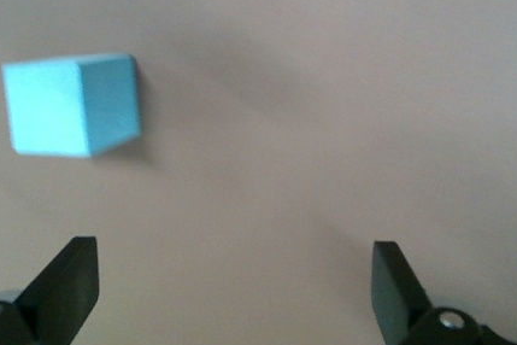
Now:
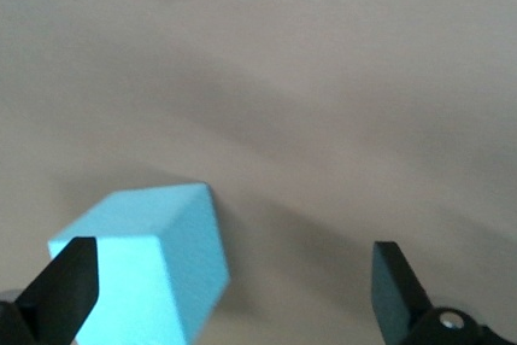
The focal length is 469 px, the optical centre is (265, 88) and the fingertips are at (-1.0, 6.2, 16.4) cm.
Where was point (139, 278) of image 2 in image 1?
[60, 96]
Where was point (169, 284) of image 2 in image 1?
[82, 102]
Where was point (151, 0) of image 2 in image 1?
out of view
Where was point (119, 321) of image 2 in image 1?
[41, 129]
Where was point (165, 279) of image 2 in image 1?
[79, 98]
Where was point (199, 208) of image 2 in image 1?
[121, 67]
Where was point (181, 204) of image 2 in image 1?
[105, 58]
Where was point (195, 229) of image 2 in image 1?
[114, 80]
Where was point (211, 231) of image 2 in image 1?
[128, 87]
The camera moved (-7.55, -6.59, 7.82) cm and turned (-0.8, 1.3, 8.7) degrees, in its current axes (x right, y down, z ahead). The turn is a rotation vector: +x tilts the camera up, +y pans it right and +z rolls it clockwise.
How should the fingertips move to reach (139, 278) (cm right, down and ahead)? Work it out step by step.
Same point in image 1: (60, 96)
Lens distortion: small
Without the rotation = (60, 96) rotated by (0.8, -1.3, -8.7) degrees = (50, 122)
Disparity in y = 122 - 278 = -156 px
Pixels from centre = 122 - 88 = 34 px
Depth = (focal length * move down - pixels from centre * move ahead) / disparity = (469 * (-6.59) - 34 * 7.82) / (-156) = (-3090.71 - 265.88) / (-156) = -3356.59 / (-156) = 21.5 cm
Right of the camera = (x - centre x) * depth / focal length = (139 - 265) * 21.5 / 469 = -5.8 cm
Down from the camera = (y - centre y) * depth / focal length = (278 - 88) * 21.5 / 469 = 8.7 cm
Offset = (right, down, depth) - fingertips = (-5.8, 8.7, 21.5) - (-1.0, 6.2, 16.4) = (-4.8, 2.5, 5.1) cm
If I closed now, would that point be between the fingertips? no
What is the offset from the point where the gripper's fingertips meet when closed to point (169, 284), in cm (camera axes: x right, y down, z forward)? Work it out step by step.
Same point in image 1: (82, 102)
Lens distortion: small
Without the rotation = (82, 102) rotated by (0.8, -1.3, -8.7) degrees = (74, 124)
Disparity in y = 124 - 284 = -160 px
Pixels from centre = 124 - 88 = 36 px
Depth = (focal length * move down - pixels from centre * move ahead) / disparity = (469 * (-6.59) - 36 * 7.82) / (-160) = (-3090.71 - 281.52) / (-160) = -3372.23 / (-160) = 21.1 cm
Right of the camera = (x - centre x) * depth / focal length = (169 - 265) * 21.1 / 469 = -4.3 cm
Down from the camera = (y - centre y) * depth / focal length = (284 - 88) * 21.1 / 469 = 8.8 cm
Offset = (right, down, depth) - fingertips = (-4.3, 8.8, 21.1) - (-1.0, 6.2, 16.4) = (-3.3, 2.6, 4.7) cm
If I closed now, would that point be between the fingertips? no
